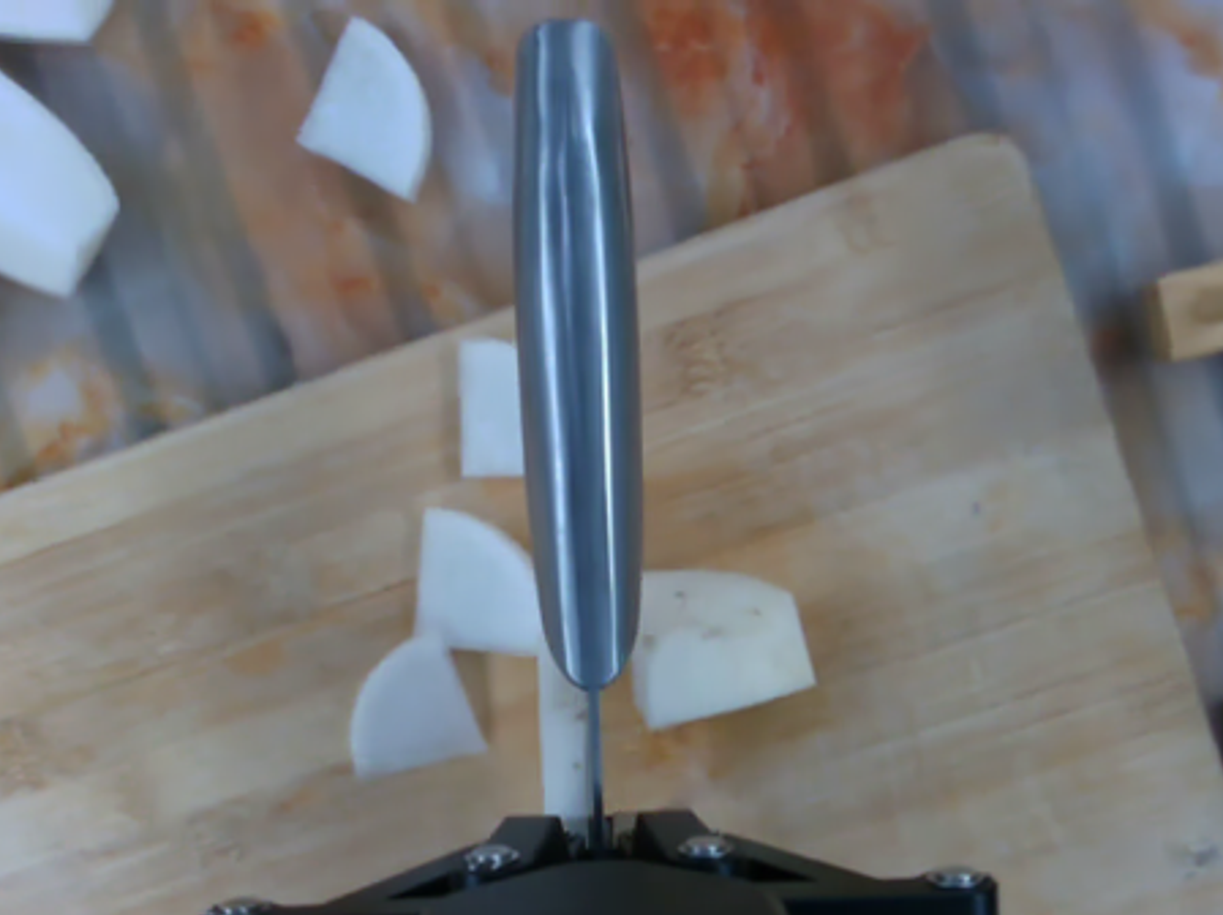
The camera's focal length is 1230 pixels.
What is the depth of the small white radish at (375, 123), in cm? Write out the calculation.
Actual size ~ 3.2 cm
Edge pixels: (352, 169), (407, 60)
Apparent size = sqrt((407 - 352)**2 + (169 - 60)**2) = 122 px
Distance from the camera = focal length * actual size / apparent size = 1230 * 3.2 / 122 = 32.3 cm
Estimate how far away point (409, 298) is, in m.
0.336
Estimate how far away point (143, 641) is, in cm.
33.2
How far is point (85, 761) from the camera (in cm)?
33.5
